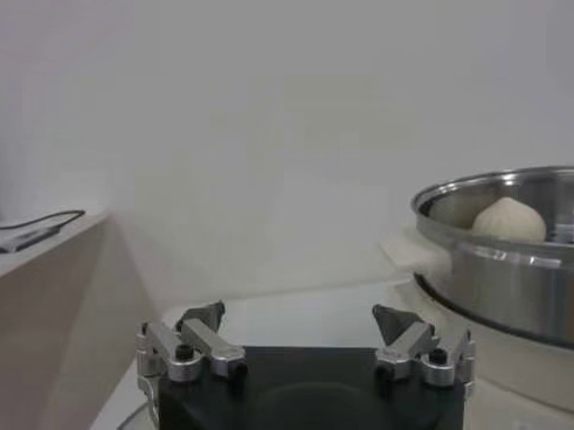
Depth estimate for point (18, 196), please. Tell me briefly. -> The camera is 70.3 cm from point (18, 196).
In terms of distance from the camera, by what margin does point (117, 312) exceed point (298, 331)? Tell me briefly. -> The gap is 16.0 cm.
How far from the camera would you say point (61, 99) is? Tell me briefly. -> About 66.0 cm from the camera.
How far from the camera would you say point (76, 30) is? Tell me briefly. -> Roughly 63.3 cm.
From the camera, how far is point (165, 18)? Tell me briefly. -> I'd say 62.6 cm.
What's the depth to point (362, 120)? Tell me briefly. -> The camera is 65.7 cm from point (362, 120).
